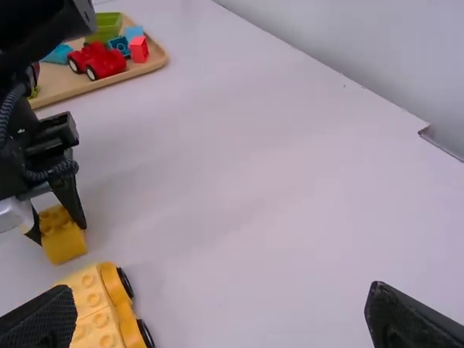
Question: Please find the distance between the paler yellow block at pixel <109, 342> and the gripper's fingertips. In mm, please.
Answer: About 137 millimeters

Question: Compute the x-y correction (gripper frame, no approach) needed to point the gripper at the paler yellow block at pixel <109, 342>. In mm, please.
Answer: Left by 70 millimeters; down by 100 millimeters

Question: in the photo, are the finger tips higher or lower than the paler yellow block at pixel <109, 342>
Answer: Higher

